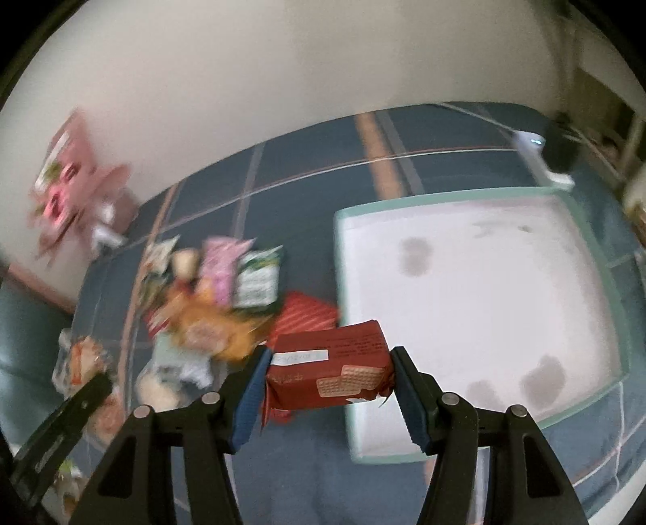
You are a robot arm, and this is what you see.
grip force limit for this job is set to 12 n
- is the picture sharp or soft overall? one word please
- soft
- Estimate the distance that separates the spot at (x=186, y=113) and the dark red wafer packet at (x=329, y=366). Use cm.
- About 51.0 centimeters
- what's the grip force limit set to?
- it's 12 n
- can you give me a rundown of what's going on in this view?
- a black two-fingered gripper is holding a dark red packet over a table with a blue striped cloth. a white tray with a pale green rim sits on the right, and a pile of assorted packaged items is on the left. there's also a pink wrapped bouquet near the wall at the upper left.
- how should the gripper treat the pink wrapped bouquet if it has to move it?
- hold it lightly by the wrapping so the flowers don't get crushed.
